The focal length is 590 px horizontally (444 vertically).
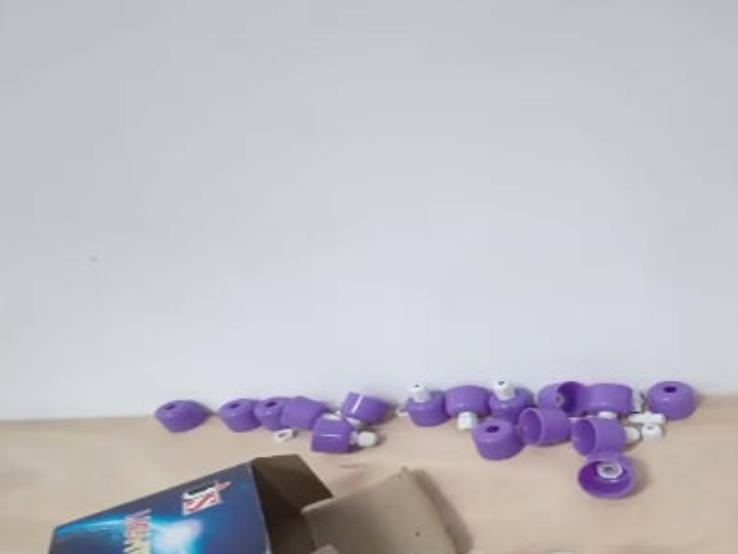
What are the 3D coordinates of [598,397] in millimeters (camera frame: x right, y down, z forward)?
(174, 117, 426)

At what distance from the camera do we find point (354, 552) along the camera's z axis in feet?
1.21

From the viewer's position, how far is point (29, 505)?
0.59m

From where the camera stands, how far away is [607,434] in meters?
0.37

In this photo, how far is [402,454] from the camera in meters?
0.47

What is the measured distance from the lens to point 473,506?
37.6cm

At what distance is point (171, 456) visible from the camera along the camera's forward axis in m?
0.60

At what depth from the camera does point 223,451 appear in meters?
0.58

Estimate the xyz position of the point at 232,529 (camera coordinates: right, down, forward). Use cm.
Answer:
(-8.1, 18.7, 33.2)

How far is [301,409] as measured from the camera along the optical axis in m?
0.55

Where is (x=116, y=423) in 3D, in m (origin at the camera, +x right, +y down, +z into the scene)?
(-0.252, 0.200, 0.662)

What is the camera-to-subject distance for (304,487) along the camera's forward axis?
0.43m
